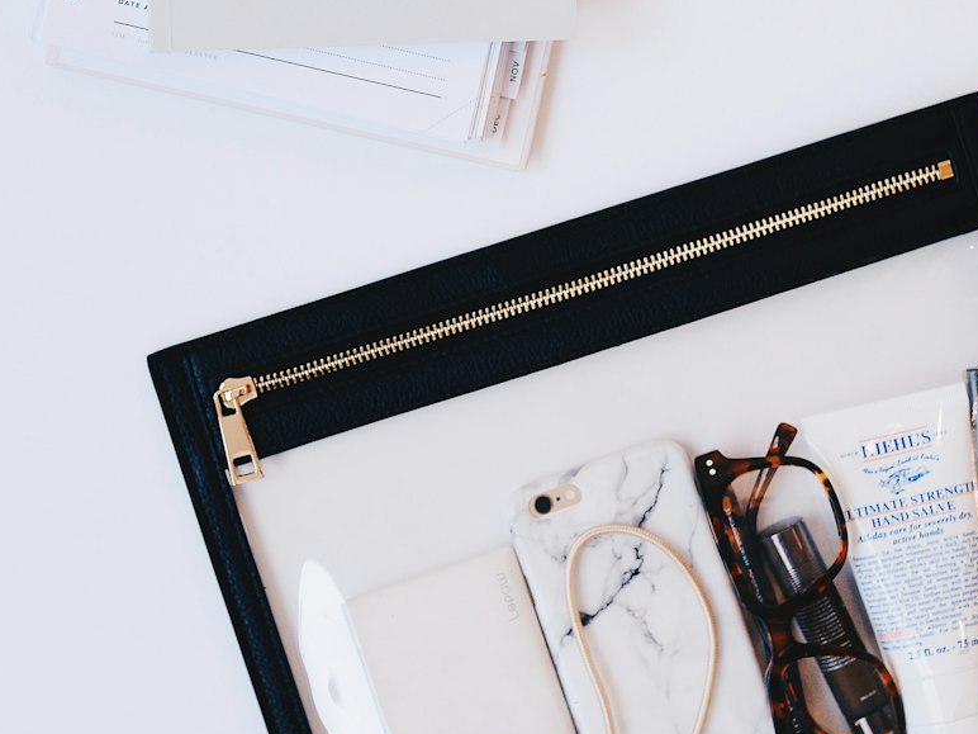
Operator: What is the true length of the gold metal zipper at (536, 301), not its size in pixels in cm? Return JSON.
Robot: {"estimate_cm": 29.2}
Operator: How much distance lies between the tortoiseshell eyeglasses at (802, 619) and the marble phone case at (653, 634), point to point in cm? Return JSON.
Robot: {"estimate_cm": 5.6}
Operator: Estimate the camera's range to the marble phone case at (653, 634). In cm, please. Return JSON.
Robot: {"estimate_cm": 59.3}
